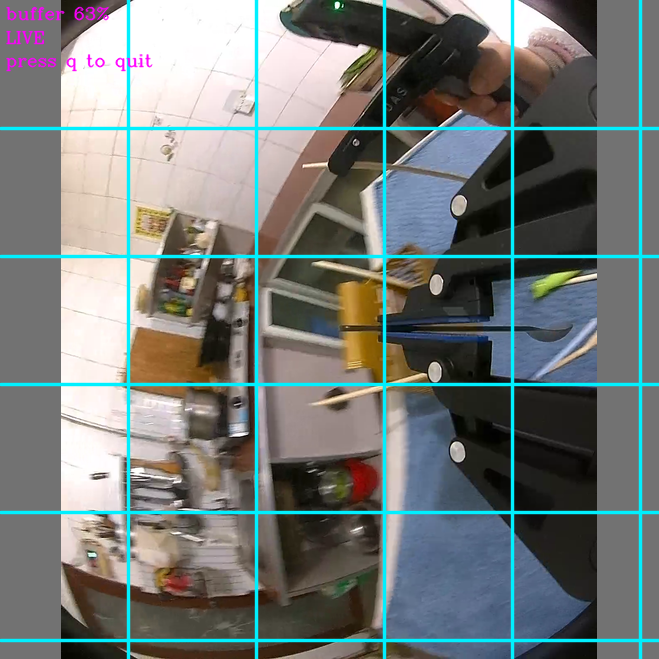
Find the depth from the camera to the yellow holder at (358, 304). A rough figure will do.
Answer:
Around 0.3 m
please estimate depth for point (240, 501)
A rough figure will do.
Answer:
Around 1.0 m
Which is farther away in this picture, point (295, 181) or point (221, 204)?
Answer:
Point (221, 204)
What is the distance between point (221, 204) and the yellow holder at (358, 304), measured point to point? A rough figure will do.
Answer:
Around 1.6 m
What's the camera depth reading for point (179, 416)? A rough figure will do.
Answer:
Around 1.2 m
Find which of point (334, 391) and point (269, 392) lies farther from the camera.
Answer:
Point (334, 391)
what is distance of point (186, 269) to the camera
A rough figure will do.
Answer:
Around 1.6 m
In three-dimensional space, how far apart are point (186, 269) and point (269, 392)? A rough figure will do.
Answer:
Around 1.1 m
